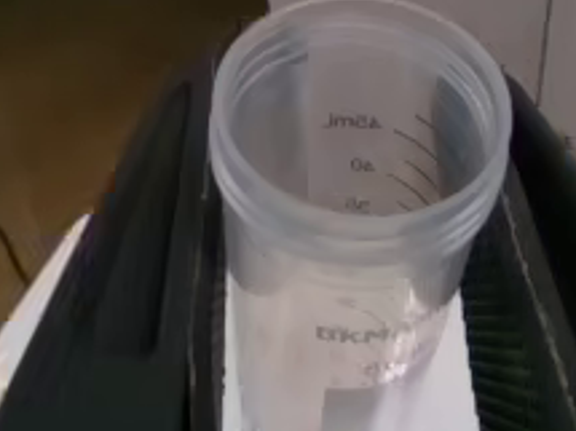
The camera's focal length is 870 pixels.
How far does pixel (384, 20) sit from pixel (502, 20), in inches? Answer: Looks like 46.9 inches.
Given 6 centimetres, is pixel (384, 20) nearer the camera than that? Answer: no
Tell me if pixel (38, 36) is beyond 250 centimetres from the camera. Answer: no
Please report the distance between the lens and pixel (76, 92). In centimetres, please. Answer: About 179.8 centimetres.
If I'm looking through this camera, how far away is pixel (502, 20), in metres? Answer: That's 1.232 metres.
